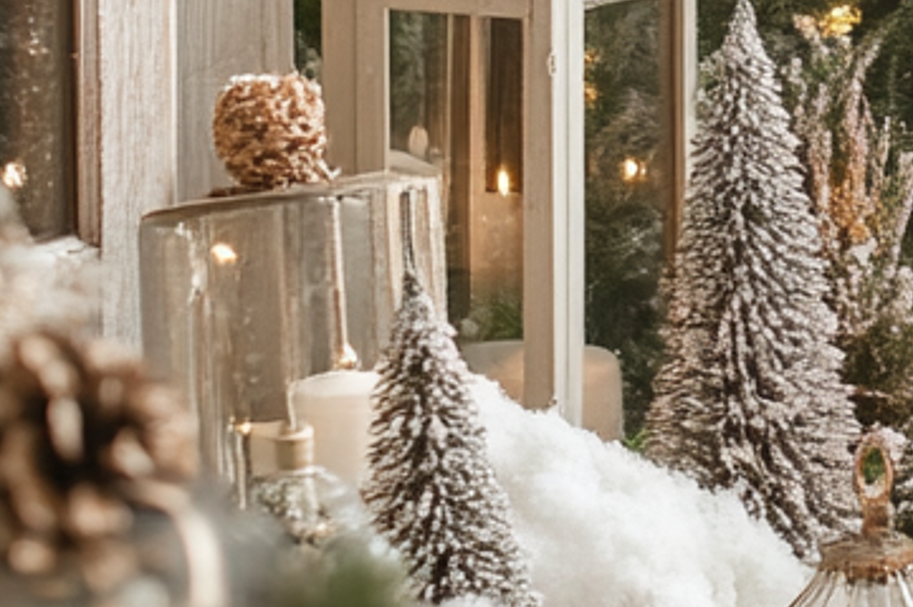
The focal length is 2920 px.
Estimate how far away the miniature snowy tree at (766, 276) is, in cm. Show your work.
Endpoints: (752, 6), (752, 509)
Actual span ≈ 35.5 cm
Span in the image = 509 - 6 = 503 px
Depth = focal length * actual span / span in the image = 2920 * 35.5 / 503 = 206.1 cm
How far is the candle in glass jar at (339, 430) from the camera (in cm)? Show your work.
Endpoints: (352, 356), (352, 487)
Actual span ≈ 8.2 cm
Span in the image = 487 - 356 = 131 px
Depth = focal length * actual span / span in the image = 2920 * 8.2 / 131 = 182.8 cm
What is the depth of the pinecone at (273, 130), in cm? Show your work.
Endpoints: (212, 130), (326, 130)
Actual span ≈ 7.1 cm
Span in the image = 326 - 212 = 114 px
Depth = focal length * actual span / span in the image = 2920 * 7.1 / 114 = 181.9 cm
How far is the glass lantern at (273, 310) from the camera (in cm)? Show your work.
Endpoints: (236, 189), (236, 489)
Actual span ≈ 18.8 cm
Span in the image = 489 - 189 = 300 px
Depth = focal length * actual span / span in the image = 2920 * 18.8 / 300 = 183.0 cm
